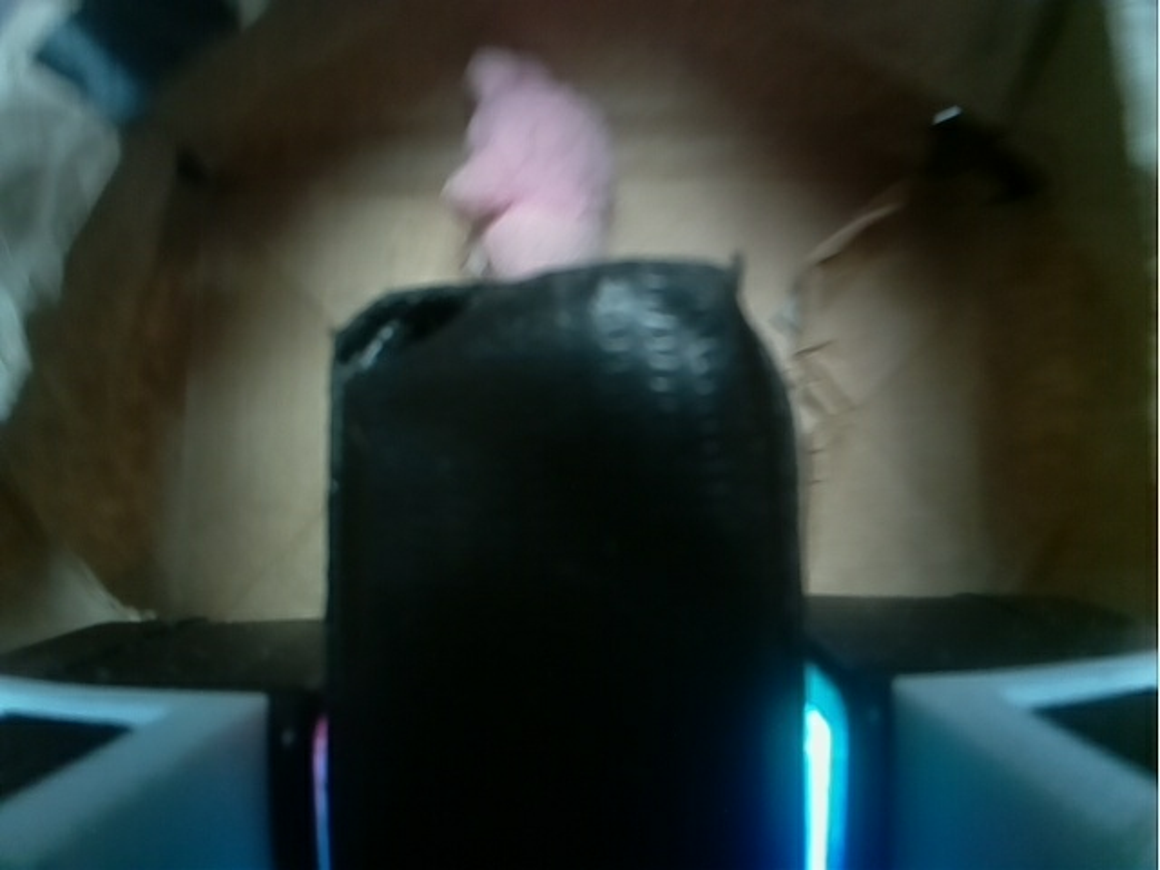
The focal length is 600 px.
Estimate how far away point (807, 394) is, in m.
0.180
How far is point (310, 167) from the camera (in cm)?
19.2
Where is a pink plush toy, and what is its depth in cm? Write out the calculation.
Position in the image: (530, 189)
Edge pixels: (469, 157), (611, 184)
Apparent size = √((611 - 469)² + (184 - 157)²) = 145 px
True size ≈ 3.9 cm
Depth = focal length × true size / apparent size = 600 × 3.9 / 145 = 16.1 cm
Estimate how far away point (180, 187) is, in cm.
18.8
